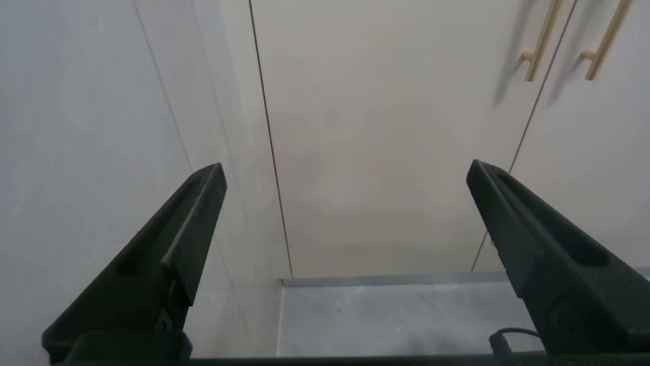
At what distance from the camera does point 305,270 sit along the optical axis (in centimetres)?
71.2

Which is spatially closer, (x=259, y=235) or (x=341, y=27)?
(x=341, y=27)

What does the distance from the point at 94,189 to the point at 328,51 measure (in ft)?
1.075

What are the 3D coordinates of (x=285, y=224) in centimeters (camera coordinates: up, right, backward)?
(-7.1, -7.4, -61.9)

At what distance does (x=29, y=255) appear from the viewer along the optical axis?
134mm

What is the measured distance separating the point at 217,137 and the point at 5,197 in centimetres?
23.0

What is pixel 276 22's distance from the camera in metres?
0.392

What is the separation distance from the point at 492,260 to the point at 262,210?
0.506 m

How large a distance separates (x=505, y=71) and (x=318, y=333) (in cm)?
62.1

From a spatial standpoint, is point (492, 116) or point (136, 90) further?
point (492, 116)

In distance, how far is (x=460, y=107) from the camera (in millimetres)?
480

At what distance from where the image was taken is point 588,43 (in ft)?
1.409

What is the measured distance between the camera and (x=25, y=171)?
13.1 centimetres

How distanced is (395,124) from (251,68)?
0.219 metres

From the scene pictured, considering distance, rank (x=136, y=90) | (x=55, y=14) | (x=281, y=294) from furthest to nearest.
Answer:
(x=281, y=294), (x=136, y=90), (x=55, y=14)

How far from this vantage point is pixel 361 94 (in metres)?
0.458

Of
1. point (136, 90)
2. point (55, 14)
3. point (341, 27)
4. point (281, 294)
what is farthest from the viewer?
point (281, 294)

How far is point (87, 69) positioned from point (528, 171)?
61.0cm

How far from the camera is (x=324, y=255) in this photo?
26.81 inches

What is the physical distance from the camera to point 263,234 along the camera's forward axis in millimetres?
577

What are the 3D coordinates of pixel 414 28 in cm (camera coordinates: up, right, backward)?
(19.4, 11.0, -40.7)

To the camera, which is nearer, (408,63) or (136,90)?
(136,90)

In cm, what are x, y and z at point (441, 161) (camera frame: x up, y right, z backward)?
(4.1, 18.8, -53.9)
